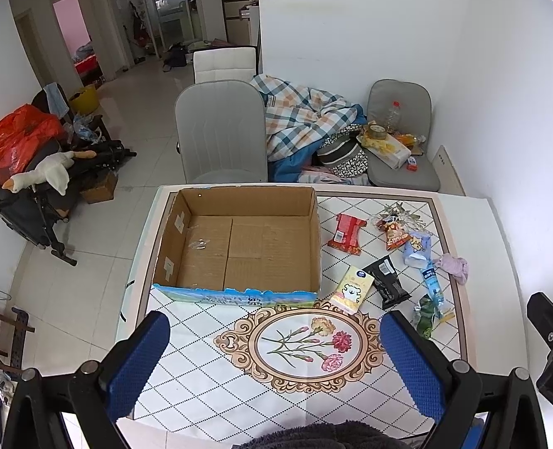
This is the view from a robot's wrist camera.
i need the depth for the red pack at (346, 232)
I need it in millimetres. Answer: Approximately 616 mm.
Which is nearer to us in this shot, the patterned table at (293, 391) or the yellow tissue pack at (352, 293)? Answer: The patterned table is nearer.
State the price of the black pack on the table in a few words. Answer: Can't tell from the photo.
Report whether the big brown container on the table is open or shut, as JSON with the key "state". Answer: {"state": "open"}
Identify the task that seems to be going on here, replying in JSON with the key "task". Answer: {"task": "packing the small packs on the table into the cardboard box"}
